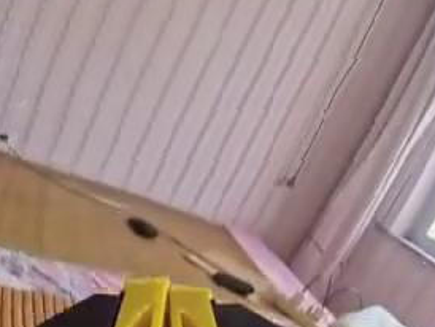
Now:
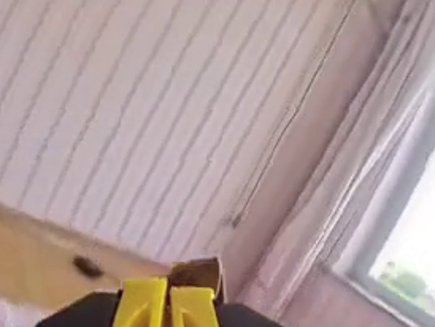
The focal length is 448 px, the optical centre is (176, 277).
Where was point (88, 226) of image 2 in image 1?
[142, 187]
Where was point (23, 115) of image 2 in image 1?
[73, 80]
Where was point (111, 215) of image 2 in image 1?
[166, 175]
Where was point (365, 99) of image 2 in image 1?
[421, 54]
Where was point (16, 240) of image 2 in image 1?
[71, 203]
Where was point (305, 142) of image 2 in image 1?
[360, 99]
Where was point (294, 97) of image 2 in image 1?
[347, 53]
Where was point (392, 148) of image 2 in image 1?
out of view
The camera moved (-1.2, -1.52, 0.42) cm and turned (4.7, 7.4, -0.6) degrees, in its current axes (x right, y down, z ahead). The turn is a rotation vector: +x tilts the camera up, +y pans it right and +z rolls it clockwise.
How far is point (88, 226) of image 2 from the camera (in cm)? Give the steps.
Match in image 1: (142, 187)
Lens distortion: small
Without the rotation = (142, 187) rotated by (-4.7, -7.4, 0.6) degrees = (84, 223)
Disparity in x = 84 − 88 = -4 px, too small to triangulate
Estimated depth ≈ 235.9 cm
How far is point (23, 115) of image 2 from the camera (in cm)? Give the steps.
Match in image 1: (73, 80)
Lens distortion: too large to triangulate
Estimated depth ≈ 198.4 cm
